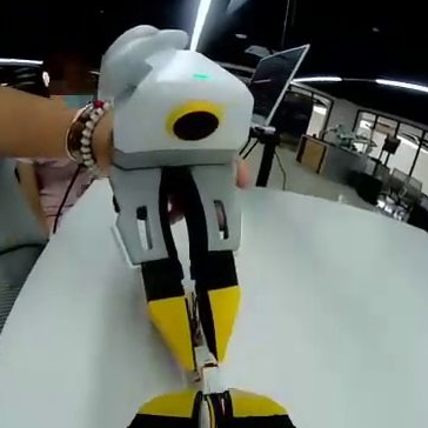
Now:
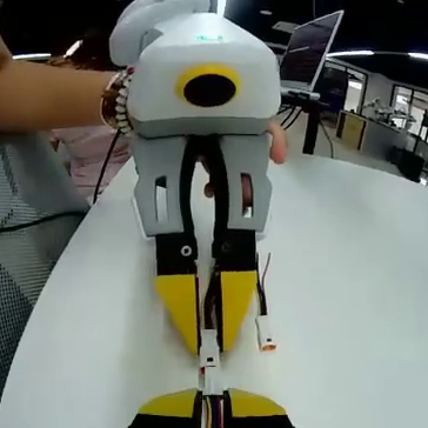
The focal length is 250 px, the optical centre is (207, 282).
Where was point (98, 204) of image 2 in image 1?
[57, 234]
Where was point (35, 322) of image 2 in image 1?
[2, 350]
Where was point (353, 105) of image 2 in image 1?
[315, 129]
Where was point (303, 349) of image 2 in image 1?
[237, 378]
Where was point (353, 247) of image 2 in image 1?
[292, 282]
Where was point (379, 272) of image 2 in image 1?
[316, 304]
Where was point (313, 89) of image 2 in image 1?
[269, 123]
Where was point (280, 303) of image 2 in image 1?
hidden
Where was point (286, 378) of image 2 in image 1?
hidden
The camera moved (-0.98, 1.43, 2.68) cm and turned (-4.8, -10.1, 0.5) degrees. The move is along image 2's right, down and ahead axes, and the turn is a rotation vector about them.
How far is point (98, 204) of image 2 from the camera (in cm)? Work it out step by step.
Match in image 1: (57, 234)
Lens distortion: too large to triangulate
Depth by eye ≈ 31.1 cm
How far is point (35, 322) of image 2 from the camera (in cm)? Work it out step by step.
Match in image 1: (2, 350)
Lens distortion: too large to triangulate
Depth by eye ≈ 17.4 cm
